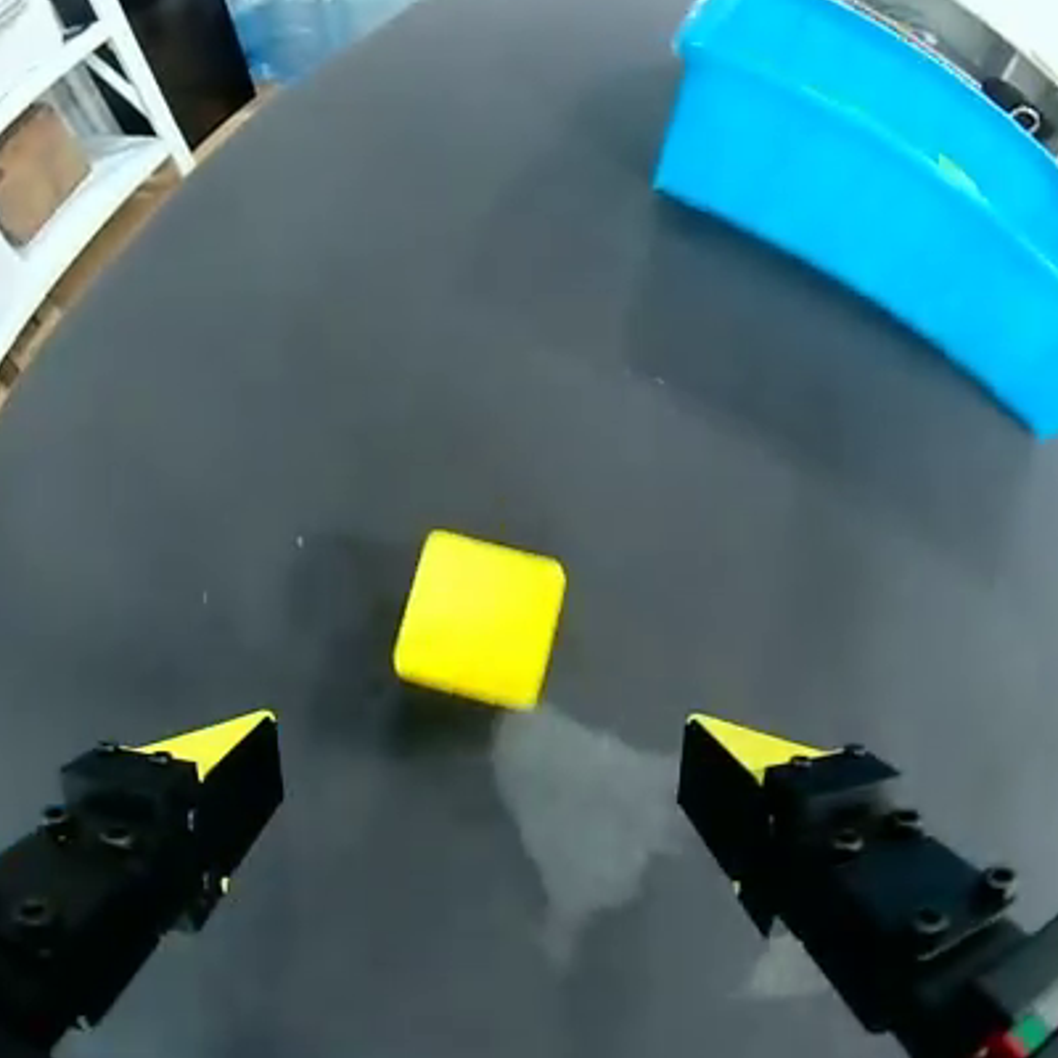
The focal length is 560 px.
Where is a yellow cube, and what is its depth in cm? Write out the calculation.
Position in the image: (480, 622)
Opposite edges: (462, 696), (499, 544)
Size in the image = √((499 - 462)² + (696 - 544)²) = 156 px
Actual size ≈ 3.3 cm
Depth = focal length · actual size / size in the image = 560 · 3.3 / 156 = 11.8 cm
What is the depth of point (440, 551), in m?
0.117
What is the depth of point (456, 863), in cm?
12.6
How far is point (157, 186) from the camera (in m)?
1.095
